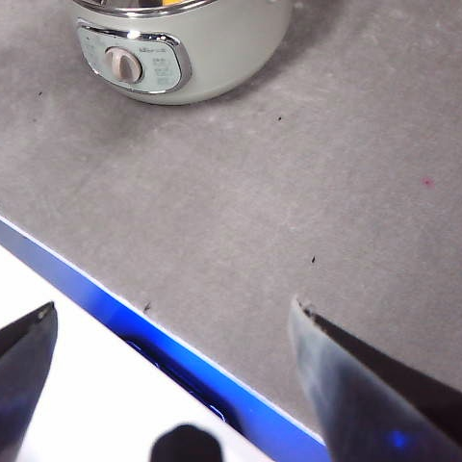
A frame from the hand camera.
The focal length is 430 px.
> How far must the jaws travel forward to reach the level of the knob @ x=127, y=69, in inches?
13.1
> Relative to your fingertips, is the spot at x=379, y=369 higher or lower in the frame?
lower
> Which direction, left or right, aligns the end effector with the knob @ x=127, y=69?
left
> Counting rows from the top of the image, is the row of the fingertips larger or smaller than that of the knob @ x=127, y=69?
larger
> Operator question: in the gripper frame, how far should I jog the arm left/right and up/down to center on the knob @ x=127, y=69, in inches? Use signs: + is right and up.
[-2.0, 2.5]
